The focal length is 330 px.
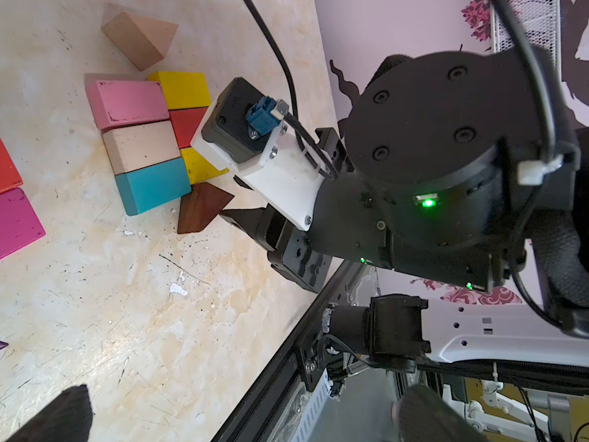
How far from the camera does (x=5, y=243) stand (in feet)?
0.495

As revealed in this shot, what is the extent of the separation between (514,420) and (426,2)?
1.311 m

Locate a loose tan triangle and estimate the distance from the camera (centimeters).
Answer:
(142,39), 23.5 centimeters

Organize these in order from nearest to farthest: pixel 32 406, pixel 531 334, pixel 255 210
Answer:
1. pixel 32 406
2. pixel 255 210
3. pixel 531 334

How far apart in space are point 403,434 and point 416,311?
36.2 centimetres

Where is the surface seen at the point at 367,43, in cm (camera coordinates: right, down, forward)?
(14.2, -33.9, 70.8)

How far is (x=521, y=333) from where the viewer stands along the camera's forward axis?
0.375 m

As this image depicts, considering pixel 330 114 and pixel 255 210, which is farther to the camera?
pixel 330 114

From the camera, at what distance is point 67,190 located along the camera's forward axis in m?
0.195

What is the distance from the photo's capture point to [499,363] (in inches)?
30.19

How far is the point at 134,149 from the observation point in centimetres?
23.0

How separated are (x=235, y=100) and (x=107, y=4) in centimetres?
16.1

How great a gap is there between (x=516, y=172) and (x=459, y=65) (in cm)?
4.4

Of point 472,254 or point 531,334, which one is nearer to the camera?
point 472,254

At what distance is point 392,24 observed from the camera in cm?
68.1

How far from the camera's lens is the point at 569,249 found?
0.537 ft

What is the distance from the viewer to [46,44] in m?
0.191

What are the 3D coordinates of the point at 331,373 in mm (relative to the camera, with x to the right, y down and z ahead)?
(51, 215, 518)
